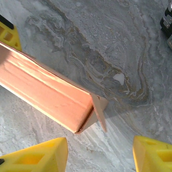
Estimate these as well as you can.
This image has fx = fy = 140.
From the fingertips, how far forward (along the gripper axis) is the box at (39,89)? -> About 0.059 metres.
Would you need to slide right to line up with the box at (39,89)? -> nope
